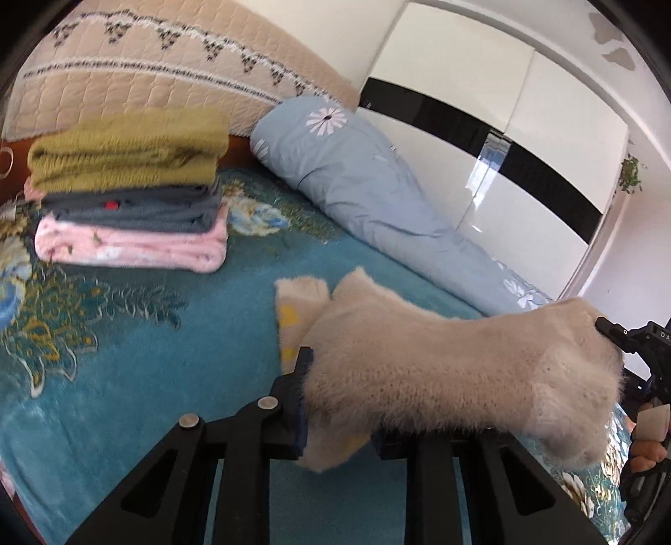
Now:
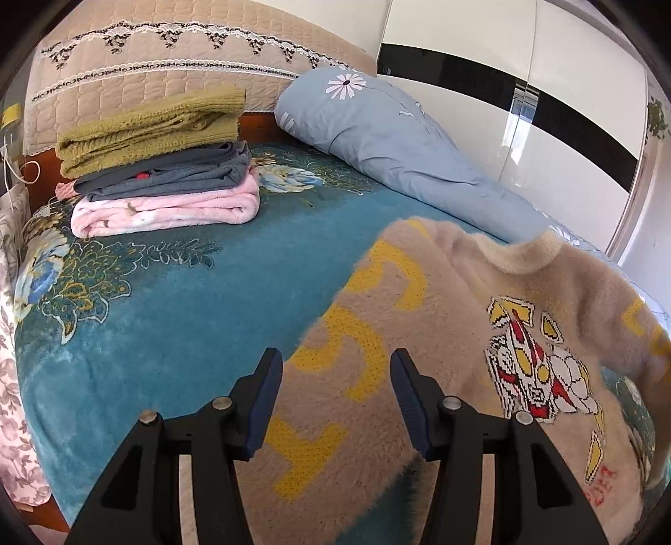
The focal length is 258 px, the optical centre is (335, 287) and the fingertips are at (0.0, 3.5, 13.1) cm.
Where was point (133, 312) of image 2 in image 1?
[103, 373]
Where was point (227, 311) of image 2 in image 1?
[197, 383]
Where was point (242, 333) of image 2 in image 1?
[212, 409]
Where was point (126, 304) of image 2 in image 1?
[95, 361]
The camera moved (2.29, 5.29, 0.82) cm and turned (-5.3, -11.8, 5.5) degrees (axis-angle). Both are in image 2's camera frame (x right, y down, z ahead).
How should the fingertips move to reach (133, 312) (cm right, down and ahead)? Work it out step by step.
Match in image 1: (103, 373)
Lens distortion: too large to triangulate
Estimated depth ≈ 17.7 cm
Right of the camera ≈ -17.9 cm
Down from the camera ≈ 2.2 cm
Offset = (right, down, depth) - fingertips = (-17.9, 2.2, 17.7) - (0.0, 3.5, 13.1) = (-17.9, -1.3, 4.6) cm
Is that point where the fingertips would close? no
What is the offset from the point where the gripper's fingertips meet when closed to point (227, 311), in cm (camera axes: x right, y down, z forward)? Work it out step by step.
Match in image 1: (197, 383)
Lens distortion: too large to triangulate
Estimated depth ≈ 20.9 cm
Right of the camera ≈ -9.3 cm
Down from the camera ≈ 2.1 cm
Offset = (right, down, depth) - fingertips = (-9.3, 2.1, 20.9) - (0.0, 3.5, 13.1) = (-9.3, -1.4, 7.8) cm
Is that point where the fingertips would close? no
